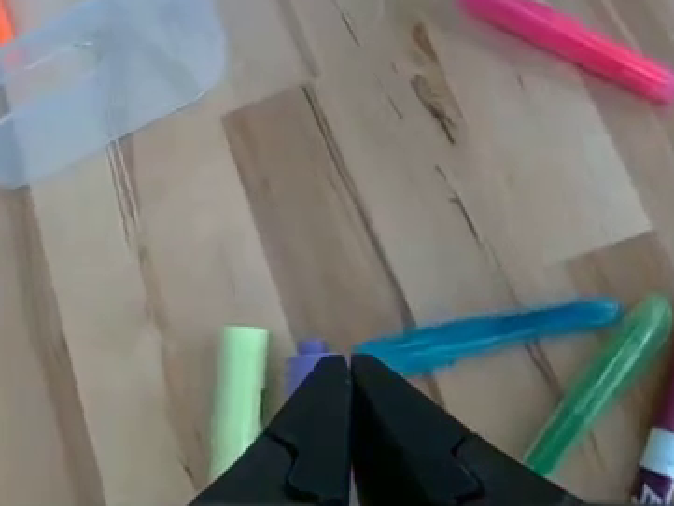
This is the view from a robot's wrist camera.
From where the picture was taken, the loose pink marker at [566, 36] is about twenty-three centimetres away.
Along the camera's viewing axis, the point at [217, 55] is twenty-five centimetres out.
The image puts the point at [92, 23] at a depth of seventeen centimetres.
